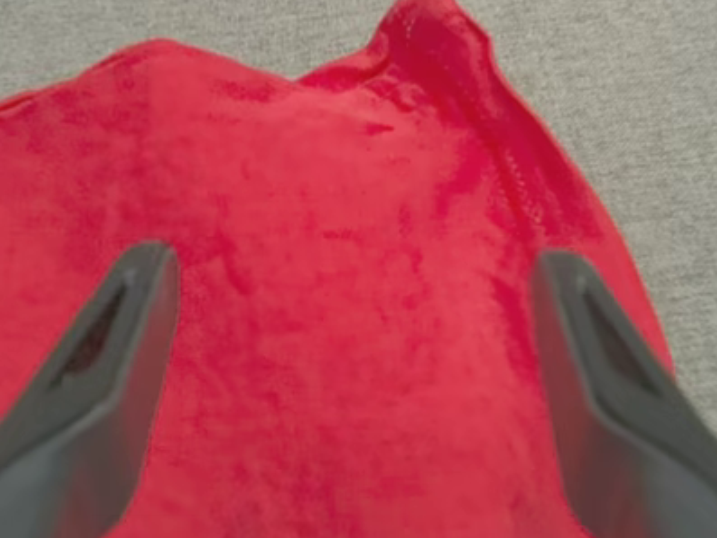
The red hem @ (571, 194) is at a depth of 6.9 in.
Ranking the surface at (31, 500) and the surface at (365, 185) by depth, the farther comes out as the surface at (365, 185).
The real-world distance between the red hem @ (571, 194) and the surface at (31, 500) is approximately 5.0 in.
